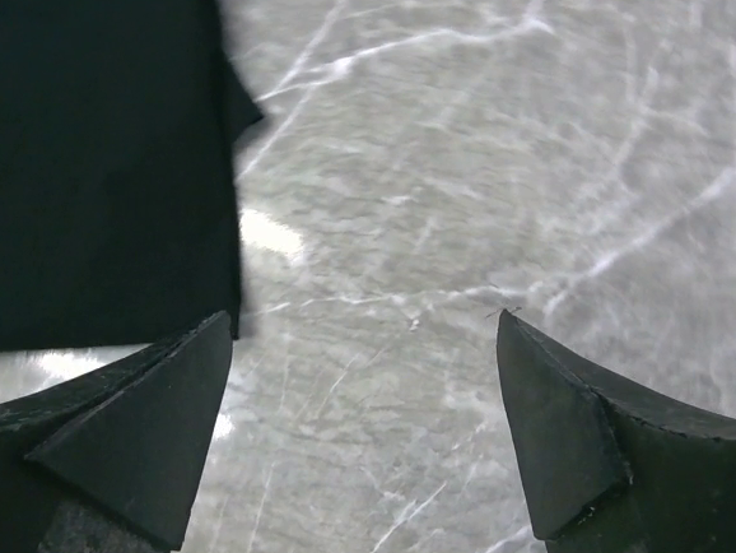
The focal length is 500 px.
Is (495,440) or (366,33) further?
(366,33)

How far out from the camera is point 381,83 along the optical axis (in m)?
0.345

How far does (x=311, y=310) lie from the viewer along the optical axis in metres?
0.330

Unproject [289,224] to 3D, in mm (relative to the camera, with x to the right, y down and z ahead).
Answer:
(-52, -35, 336)

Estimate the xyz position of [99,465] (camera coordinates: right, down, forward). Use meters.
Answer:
(-0.044, 0.031, 0.083)

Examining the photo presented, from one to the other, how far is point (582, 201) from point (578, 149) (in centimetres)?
3.6

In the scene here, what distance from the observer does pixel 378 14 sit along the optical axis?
0.350 metres

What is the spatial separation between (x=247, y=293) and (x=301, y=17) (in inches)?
7.86

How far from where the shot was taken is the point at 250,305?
33.2cm

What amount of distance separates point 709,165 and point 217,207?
0.332 meters

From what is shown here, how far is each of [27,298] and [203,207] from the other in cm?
12.3

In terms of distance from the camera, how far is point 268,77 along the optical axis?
34.8 cm

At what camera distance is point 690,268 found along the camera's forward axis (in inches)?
12.70

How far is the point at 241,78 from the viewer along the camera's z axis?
0.347 m

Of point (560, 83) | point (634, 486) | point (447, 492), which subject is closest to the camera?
point (634, 486)

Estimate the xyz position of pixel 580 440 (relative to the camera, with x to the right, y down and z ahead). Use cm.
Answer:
(3.7, 2.8, 8.7)

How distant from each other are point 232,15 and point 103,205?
16.2 cm

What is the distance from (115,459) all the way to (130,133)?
0.290 metres

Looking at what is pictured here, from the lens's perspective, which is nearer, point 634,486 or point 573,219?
point 634,486

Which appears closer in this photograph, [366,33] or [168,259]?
[168,259]

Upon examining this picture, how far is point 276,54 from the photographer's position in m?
0.350

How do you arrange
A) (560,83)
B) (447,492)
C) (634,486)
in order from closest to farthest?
(634,486) < (447,492) < (560,83)

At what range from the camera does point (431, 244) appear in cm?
33.1
